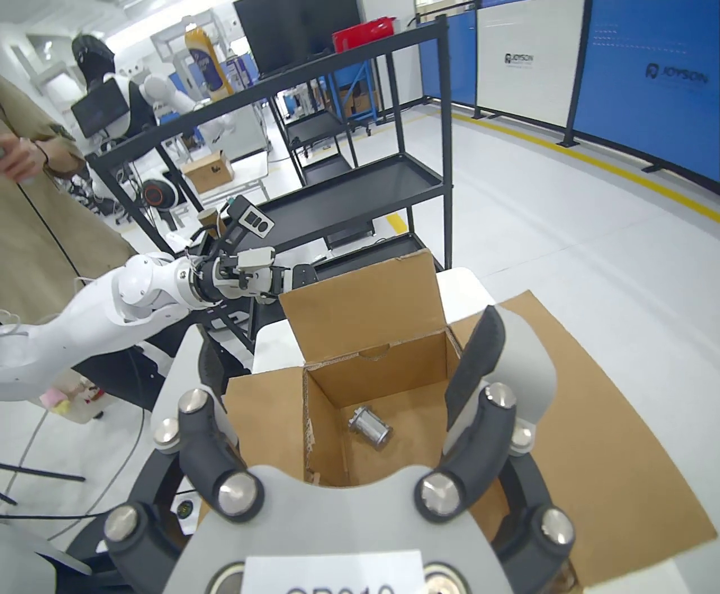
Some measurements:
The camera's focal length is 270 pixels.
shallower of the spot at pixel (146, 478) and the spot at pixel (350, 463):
The spot at pixel (146, 478)
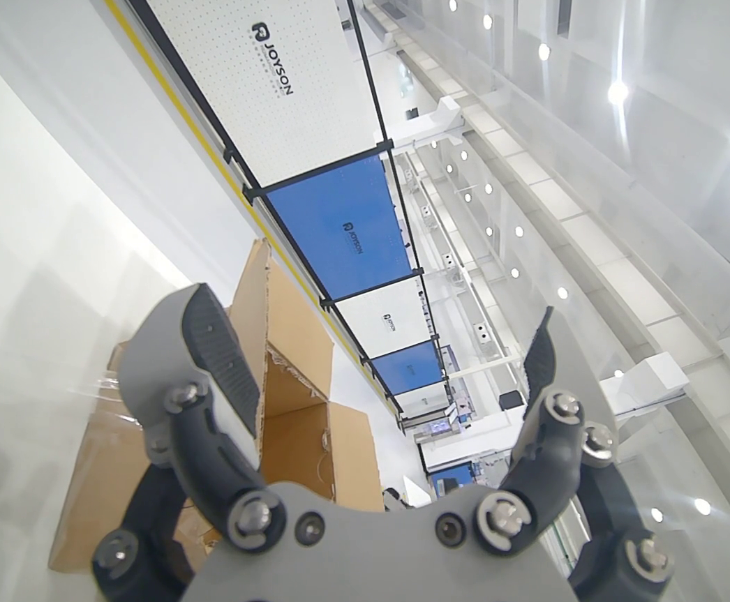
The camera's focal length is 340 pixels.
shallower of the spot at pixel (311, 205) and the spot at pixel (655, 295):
The spot at pixel (311, 205)
